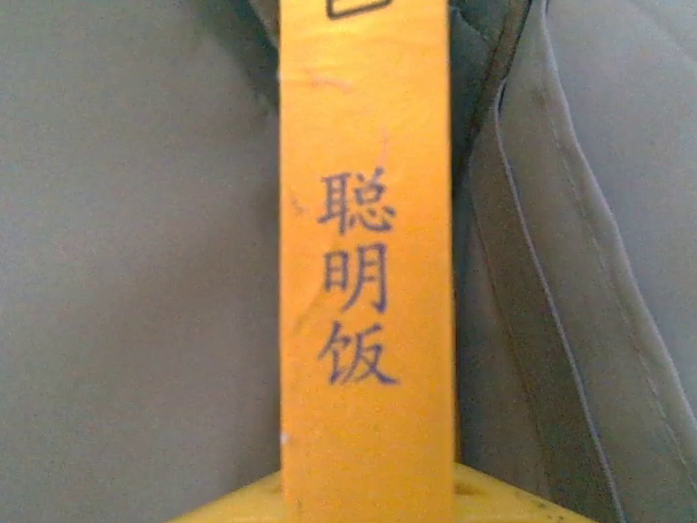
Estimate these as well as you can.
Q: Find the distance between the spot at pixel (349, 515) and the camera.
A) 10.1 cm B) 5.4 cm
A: B)
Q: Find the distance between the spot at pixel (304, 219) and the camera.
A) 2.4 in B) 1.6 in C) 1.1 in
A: A)
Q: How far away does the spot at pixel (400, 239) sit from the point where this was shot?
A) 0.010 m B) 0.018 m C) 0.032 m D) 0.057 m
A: D)
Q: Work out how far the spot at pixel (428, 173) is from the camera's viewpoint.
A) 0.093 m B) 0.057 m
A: B)
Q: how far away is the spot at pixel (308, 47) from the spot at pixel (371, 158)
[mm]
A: 16 mm
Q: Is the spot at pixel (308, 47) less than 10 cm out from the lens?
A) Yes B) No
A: A)
